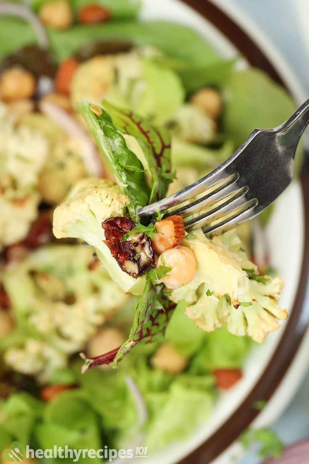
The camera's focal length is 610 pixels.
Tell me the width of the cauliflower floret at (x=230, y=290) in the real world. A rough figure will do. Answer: 1 inch.
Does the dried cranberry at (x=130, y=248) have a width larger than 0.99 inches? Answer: Nope.
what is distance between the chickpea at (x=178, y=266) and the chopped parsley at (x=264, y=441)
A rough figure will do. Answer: 6 inches.
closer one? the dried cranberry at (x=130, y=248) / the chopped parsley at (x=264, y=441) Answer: The dried cranberry.
